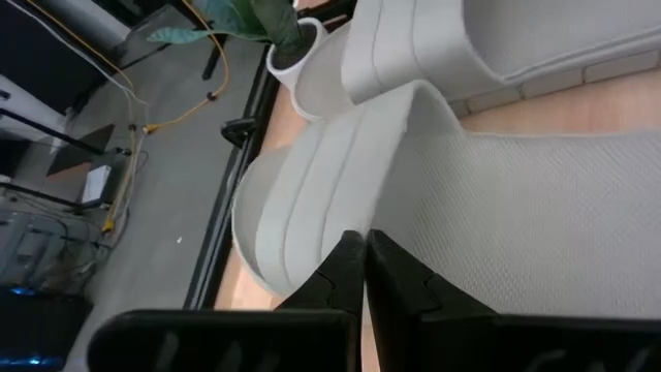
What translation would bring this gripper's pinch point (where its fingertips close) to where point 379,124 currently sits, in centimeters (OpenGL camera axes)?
(0.9, 4.6, -3.1)

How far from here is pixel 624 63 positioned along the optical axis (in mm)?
148

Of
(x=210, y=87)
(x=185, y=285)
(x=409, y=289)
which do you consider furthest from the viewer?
(x=210, y=87)

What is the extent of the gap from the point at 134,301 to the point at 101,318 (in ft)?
1.273

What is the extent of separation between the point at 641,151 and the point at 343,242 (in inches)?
5.47

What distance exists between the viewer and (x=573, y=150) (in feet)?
0.502

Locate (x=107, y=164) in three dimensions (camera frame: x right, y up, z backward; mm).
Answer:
(-2074, 225, -3046)

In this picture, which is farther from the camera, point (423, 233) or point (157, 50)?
point (157, 50)

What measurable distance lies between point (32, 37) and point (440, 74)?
5077mm

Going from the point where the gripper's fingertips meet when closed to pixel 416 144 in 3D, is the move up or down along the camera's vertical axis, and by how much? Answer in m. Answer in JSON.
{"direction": "up", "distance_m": 0.041}

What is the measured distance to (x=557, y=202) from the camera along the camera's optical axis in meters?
0.148

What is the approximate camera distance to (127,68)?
4.189m

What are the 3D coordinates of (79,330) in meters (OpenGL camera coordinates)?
(-1.915, -1.060, -2.486)

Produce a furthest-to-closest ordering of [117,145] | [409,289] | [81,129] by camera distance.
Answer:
[81,129] → [117,145] → [409,289]

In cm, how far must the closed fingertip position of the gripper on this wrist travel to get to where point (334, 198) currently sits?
3.2

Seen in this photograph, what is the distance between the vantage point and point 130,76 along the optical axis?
3986 millimetres

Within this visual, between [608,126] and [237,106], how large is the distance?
96.72 inches

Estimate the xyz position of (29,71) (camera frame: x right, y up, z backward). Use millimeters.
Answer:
(-3652, 1410, -3976)

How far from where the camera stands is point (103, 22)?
438.6cm

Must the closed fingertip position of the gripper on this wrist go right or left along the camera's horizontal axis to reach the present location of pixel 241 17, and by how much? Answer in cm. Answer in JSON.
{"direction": "left", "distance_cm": 11.2}

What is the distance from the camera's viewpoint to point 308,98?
0.768ft

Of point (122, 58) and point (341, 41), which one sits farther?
point (122, 58)

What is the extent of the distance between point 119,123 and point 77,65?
1173 millimetres

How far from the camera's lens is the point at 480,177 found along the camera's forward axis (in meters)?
0.161

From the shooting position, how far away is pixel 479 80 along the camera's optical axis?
0.509 feet

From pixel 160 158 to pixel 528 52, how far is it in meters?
3.021

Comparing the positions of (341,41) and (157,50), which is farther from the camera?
(157,50)
